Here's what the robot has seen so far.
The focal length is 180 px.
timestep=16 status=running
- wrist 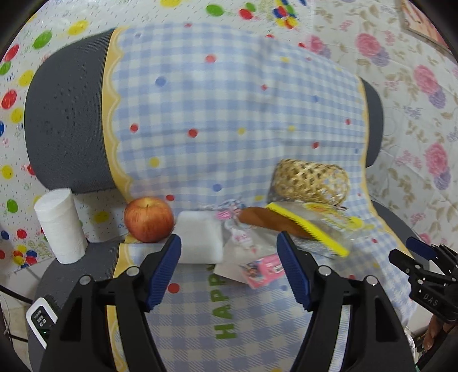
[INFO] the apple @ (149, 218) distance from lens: 24.0 cm
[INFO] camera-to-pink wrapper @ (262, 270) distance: 20.0 cm
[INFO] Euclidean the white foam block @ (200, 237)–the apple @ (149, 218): 8.3 cm
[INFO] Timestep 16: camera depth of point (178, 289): 19.7 cm
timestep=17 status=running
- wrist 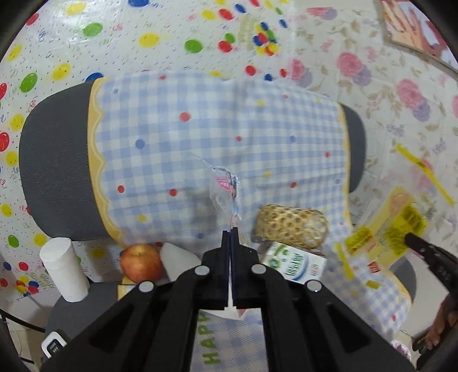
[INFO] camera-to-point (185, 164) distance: 25.6 cm
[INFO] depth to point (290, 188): 36.6 cm
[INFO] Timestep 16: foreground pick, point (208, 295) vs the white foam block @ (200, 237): Point (208, 295)
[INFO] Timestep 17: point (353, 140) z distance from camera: 40.0 cm
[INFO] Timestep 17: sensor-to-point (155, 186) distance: 25.1 cm
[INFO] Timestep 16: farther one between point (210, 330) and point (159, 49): Point (159, 49)
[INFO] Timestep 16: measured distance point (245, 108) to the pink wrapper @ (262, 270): 22.5 cm
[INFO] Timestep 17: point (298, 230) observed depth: 30.4 cm
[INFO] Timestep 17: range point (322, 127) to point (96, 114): 46.5 cm
